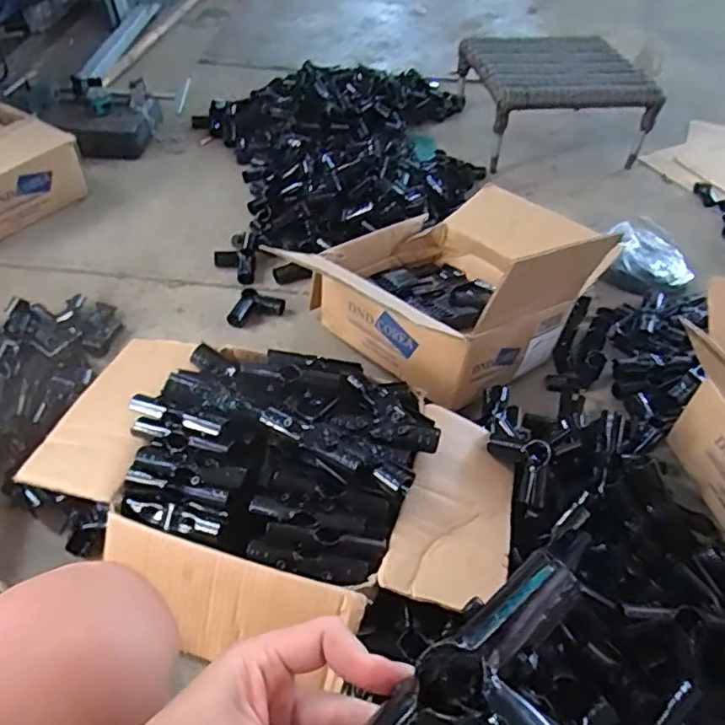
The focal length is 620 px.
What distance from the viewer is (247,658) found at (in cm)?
28.1

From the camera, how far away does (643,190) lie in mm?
1570

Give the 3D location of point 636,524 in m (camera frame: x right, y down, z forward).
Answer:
(0.333, 0.197, 0.746)

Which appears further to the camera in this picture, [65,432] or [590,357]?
[590,357]

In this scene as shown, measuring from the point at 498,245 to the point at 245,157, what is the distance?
0.740 m

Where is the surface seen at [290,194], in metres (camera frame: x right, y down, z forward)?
(-0.155, -0.363, 1.328)

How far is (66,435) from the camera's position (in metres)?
0.774

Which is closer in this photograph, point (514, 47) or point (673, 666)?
point (673, 666)

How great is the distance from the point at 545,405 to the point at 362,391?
0.415 metres

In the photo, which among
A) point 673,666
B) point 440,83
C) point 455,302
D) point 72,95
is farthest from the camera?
point 440,83

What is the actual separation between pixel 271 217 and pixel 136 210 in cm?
31.0

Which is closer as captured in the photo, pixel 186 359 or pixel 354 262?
pixel 186 359

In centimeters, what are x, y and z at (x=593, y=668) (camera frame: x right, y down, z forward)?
(24.6, 32.5, 65.4)

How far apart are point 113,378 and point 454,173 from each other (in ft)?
3.265

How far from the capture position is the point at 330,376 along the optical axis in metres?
0.792

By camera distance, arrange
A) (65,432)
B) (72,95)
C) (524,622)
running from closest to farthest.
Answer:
(524,622), (65,432), (72,95)

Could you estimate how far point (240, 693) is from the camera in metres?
0.271

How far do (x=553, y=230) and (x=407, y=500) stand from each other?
0.673 m

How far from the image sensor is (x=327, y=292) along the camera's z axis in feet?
3.559

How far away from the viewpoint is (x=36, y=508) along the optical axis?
32.14 inches

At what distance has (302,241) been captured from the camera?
1.232 m

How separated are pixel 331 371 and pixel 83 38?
1.969m

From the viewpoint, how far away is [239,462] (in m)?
0.707
